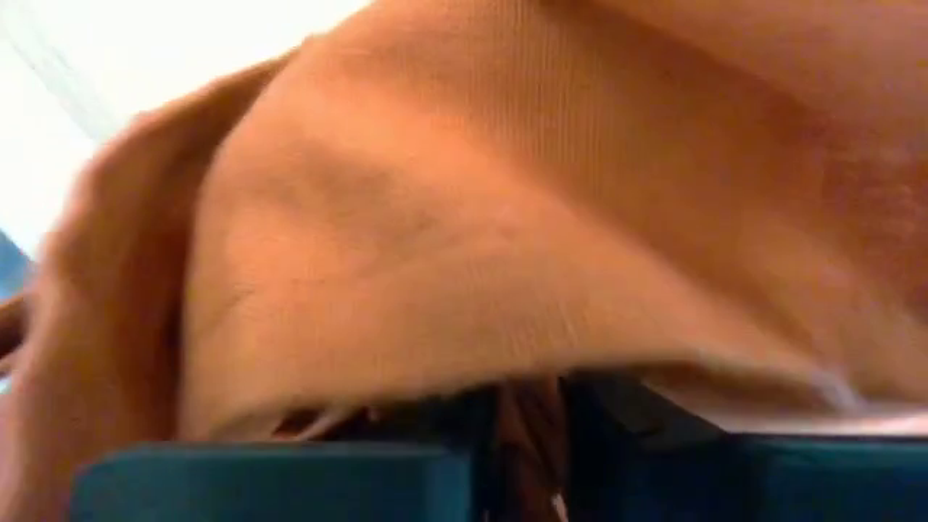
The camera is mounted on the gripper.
gripper advance needed to reach the towel near (719, 197): 0.6 cm
vertical aim offset for the towel near (719, 197), gripper frame: up 3.3 cm
the towel near (719, 197) L/R of the fingertips: right
